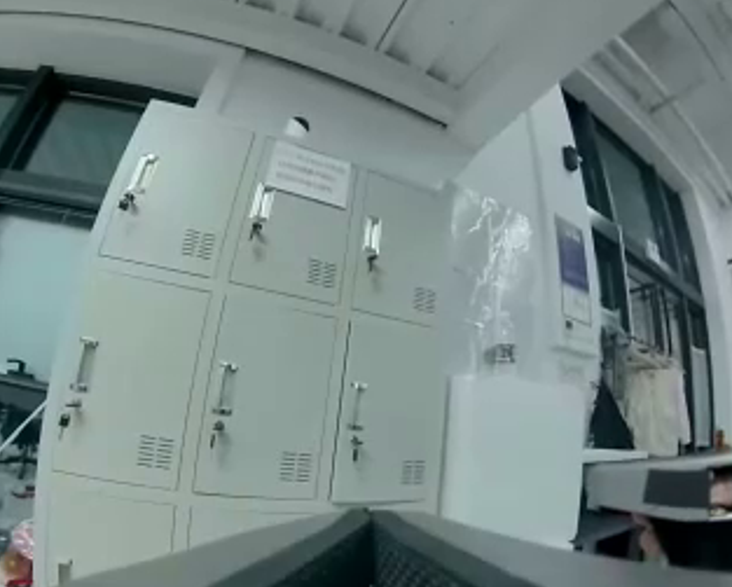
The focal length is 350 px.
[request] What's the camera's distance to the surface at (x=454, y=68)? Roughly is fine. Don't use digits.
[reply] one thousand seven hundred sixty-four millimetres
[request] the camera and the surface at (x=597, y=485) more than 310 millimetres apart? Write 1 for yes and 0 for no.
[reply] 0
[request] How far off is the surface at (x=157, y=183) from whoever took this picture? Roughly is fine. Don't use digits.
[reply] seven hundred forty-five millimetres
